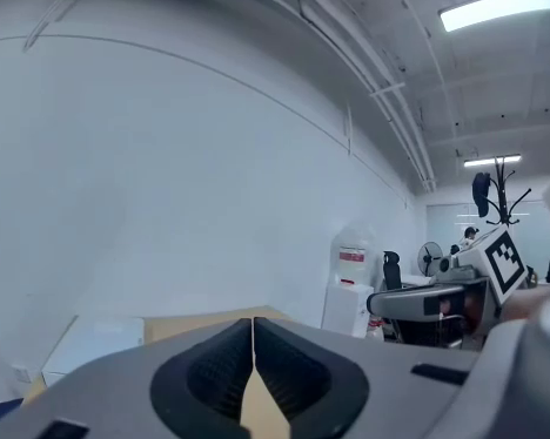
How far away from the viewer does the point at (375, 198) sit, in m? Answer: 2.169
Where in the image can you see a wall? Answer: (105, 183)
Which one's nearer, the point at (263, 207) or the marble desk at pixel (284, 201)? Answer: not in frame
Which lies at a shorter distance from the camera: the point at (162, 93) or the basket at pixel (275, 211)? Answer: not found
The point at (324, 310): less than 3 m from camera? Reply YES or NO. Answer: YES
